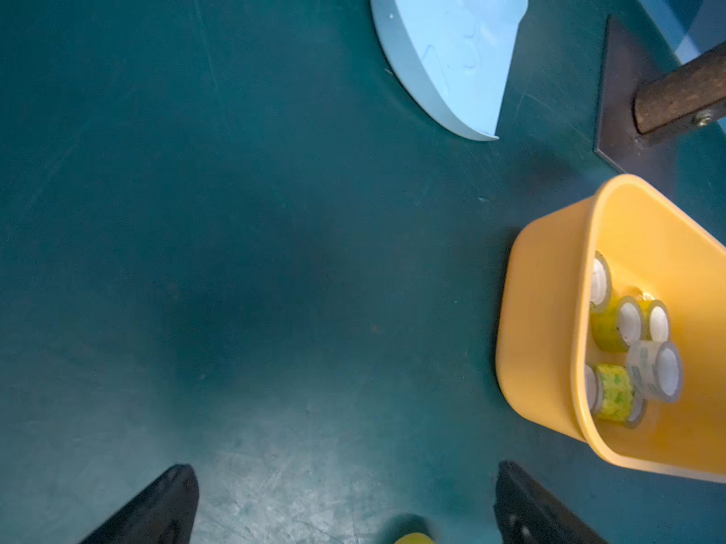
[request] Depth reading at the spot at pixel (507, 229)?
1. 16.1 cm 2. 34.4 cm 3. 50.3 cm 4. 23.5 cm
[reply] 4.
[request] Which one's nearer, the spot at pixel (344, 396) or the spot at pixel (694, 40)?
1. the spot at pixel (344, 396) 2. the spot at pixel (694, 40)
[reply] 1.
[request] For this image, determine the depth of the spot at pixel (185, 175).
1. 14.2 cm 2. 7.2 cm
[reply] 1.
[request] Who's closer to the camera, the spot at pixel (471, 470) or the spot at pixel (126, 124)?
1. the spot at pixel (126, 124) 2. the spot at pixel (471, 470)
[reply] 1.
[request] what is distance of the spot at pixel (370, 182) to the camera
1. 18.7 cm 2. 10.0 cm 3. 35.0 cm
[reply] 1.
